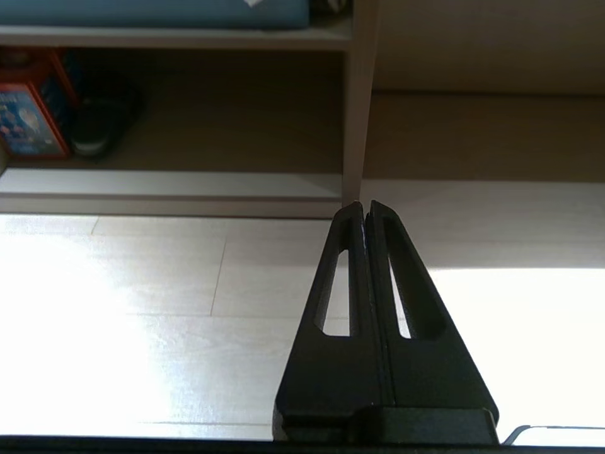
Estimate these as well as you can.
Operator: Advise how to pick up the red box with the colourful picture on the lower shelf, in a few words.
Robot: Grip its sides gently, without crushing.
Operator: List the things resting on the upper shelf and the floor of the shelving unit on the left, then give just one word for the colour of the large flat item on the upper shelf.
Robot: Blue
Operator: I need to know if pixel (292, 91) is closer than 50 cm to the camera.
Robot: no
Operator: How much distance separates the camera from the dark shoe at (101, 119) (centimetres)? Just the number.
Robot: 98.7
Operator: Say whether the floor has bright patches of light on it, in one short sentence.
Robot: Yes, bright light falls across the floor.
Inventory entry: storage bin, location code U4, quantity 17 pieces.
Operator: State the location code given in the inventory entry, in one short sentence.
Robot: The location code is U4.
